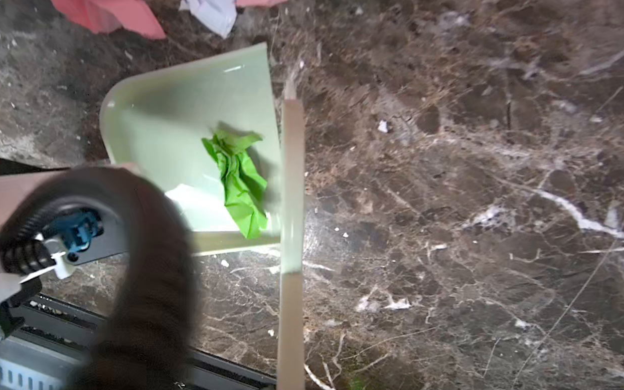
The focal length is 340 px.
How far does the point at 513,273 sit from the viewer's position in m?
0.264

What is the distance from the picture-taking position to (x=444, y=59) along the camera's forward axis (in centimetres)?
22.4

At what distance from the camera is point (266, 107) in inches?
9.27

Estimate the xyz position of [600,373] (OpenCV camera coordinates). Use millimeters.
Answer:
(232, 136, 285)

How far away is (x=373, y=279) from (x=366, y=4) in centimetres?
18.1

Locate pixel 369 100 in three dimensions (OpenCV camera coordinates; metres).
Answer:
(0.037, -0.058, 0.232)

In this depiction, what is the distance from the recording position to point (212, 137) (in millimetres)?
243

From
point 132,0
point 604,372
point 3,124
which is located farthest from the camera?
point 604,372

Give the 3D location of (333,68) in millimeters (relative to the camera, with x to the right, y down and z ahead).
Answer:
(13, -76, 228)

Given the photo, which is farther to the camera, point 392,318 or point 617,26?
point 392,318

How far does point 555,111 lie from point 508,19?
0.204 ft

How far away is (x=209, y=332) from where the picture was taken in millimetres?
293

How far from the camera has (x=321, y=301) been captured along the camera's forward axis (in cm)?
27.8

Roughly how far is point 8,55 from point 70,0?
0.074 meters

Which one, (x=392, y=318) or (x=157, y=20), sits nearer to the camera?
(x=157, y=20)

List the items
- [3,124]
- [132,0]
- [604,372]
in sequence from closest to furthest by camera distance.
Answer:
[132,0]
[3,124]
[604,372]

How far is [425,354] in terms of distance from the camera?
0.288 meters

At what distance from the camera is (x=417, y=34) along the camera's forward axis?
0.724ft

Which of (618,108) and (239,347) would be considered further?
(239,347)

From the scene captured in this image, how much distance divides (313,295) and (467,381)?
152 millimetres

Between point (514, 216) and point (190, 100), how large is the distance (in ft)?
0.791

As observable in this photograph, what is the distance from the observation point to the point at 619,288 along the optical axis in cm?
26.3

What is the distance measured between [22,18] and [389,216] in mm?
288
